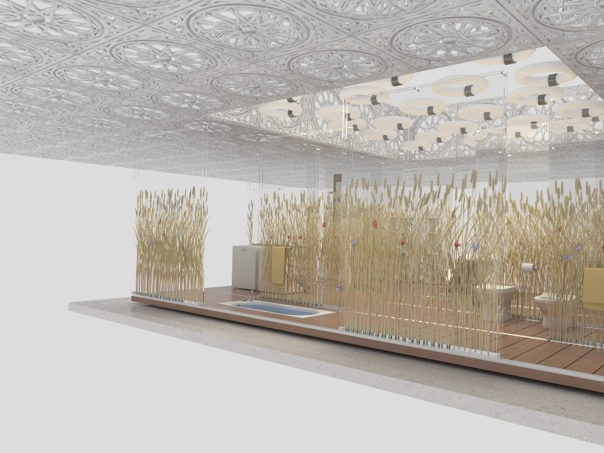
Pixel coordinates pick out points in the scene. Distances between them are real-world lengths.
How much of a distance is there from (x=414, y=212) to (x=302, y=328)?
2015 millimetres

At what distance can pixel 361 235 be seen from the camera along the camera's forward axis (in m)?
5.70

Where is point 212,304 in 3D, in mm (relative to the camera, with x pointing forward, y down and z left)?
(7686, 1148, 1322)

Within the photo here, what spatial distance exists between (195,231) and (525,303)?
184 inches

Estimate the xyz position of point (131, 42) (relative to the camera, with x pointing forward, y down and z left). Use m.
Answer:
(4.77, -1.67, 1.56)

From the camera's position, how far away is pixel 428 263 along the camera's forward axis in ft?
17.0

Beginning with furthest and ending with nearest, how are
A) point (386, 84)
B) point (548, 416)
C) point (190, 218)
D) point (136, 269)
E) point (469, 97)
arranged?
point (136, 269), point (190, 218), point (386, 84), point (469, 97), point (548, 416)

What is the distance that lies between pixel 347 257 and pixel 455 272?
127 cm

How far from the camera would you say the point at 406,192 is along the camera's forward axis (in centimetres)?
535

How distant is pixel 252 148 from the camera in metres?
10.8

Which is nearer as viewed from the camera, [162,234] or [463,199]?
[463,199]

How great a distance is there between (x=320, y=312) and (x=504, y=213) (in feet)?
10.4

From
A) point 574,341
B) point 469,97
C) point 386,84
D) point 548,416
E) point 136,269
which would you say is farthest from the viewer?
point 136,269

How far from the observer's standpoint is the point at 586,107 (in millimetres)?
5401

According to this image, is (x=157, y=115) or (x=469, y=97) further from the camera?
(x=157, y=115)

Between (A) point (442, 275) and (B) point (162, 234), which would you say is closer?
(A) point (442, 275)

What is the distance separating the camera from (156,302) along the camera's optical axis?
8.24 metres

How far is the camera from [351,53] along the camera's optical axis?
491 cm

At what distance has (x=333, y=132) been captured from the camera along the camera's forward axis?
297 inches

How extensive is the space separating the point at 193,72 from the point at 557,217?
4.19m

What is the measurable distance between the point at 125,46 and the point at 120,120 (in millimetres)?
3598

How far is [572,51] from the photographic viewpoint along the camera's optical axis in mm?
4719

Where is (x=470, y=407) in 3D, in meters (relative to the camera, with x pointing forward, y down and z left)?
(4.16, 1.44, -1.34)
